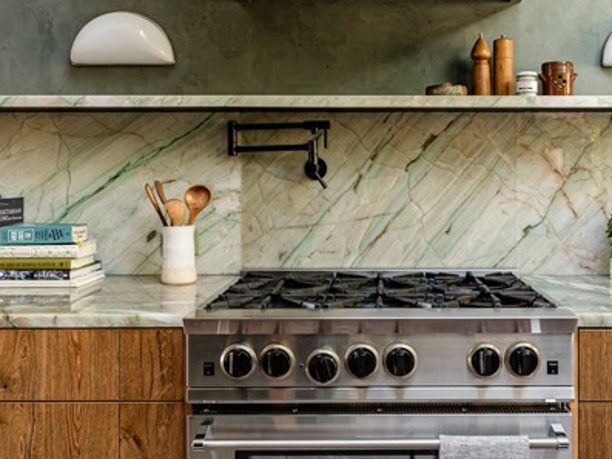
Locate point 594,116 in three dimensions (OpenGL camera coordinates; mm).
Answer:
(966, 379, -2215)

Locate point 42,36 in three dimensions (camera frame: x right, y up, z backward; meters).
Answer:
(-0.88, 0.65, -2.39)

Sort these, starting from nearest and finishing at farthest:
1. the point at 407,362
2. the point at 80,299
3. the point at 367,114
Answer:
the point at 407,362 < the point at 80,299 < the point at 367,114

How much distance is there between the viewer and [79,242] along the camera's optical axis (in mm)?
2186

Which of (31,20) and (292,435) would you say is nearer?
(292,435)

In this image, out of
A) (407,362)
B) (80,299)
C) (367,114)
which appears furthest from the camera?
(367,114)

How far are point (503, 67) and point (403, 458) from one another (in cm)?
122

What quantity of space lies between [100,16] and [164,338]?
1.21 m

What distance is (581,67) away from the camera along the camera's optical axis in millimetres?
2218

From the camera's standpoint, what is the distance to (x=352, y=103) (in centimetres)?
207

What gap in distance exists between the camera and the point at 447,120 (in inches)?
89.3

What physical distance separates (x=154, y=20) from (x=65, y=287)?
3.03 feet

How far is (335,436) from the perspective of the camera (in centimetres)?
163

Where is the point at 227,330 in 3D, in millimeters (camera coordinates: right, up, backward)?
(-179, -233, -1660)

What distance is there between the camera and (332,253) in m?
2.35

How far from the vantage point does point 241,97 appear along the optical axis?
2030 millimetres

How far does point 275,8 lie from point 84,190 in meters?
0.89

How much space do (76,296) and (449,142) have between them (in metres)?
1.23

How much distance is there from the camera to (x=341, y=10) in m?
2.29

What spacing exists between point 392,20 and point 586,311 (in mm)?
1171

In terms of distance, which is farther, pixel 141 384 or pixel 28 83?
pixel 28 83

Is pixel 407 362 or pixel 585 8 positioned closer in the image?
pixel 407 362

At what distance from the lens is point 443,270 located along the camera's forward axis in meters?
2.29
